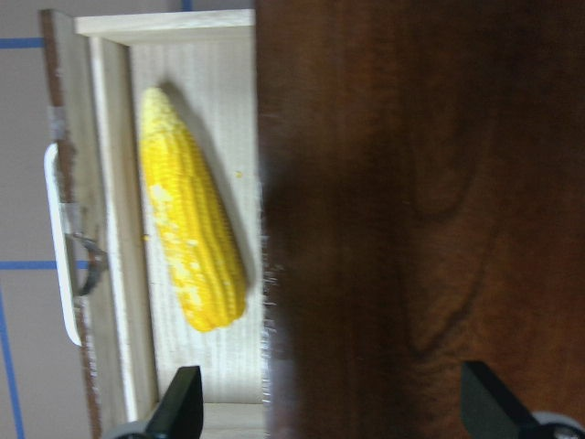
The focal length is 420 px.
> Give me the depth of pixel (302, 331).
8.2 in.
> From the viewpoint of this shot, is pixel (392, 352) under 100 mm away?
No.
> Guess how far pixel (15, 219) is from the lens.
18.7 in.
